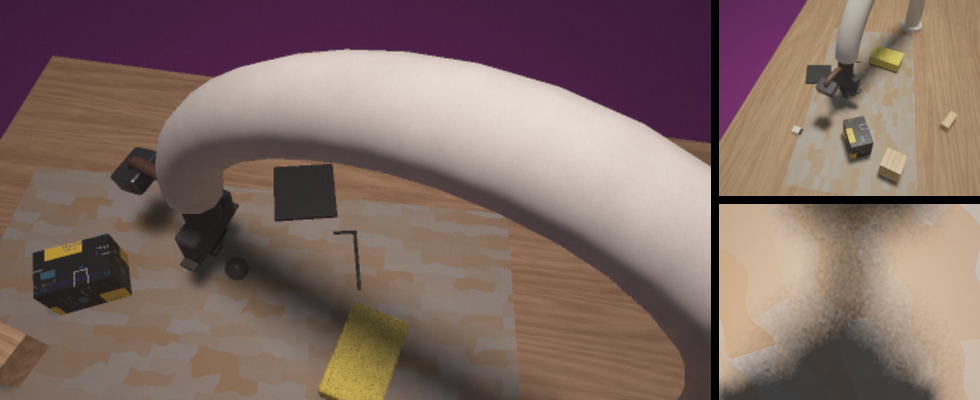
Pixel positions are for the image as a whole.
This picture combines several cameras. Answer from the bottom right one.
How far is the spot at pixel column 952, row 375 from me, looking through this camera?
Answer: 12.9 centimeters
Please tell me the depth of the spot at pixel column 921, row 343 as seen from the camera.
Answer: 12.6 centimeters
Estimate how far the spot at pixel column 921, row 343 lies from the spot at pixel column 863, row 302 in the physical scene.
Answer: 3.1 centimeters
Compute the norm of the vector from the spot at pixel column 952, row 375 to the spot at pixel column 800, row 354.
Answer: 6.7 centimeters
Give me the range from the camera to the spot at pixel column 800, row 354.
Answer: 12.6 centimeters
